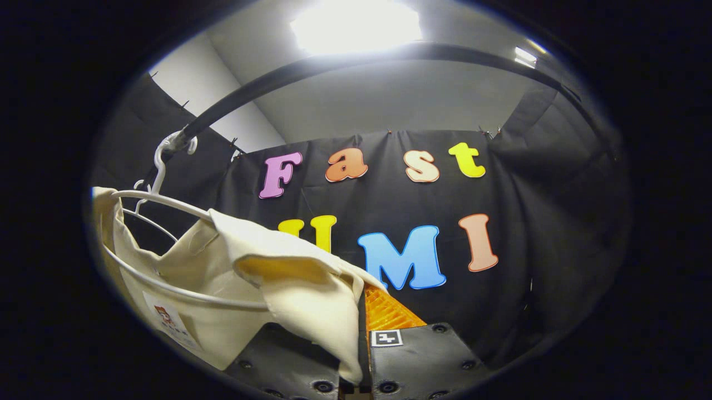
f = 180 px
Is the surface at (375, 136) more than 2 metres from where the picture was taken?
A: No B: Yes
A

Is the surface at (447, 109) more than 1.1 metres from where the picture was taken?
A: No B: Yes
B

Is the surface at (237, 198) more than 0.36 metres from where the picture was taken?
A: Yes B: No
A

Is the surface at (296, 233) more than 0.4 metres from where the picture was taken?
A: No B: Yes
B

Is the surface at (268, 95) more than 3 metres from where the picture was taken?
A: No B: Yes
A

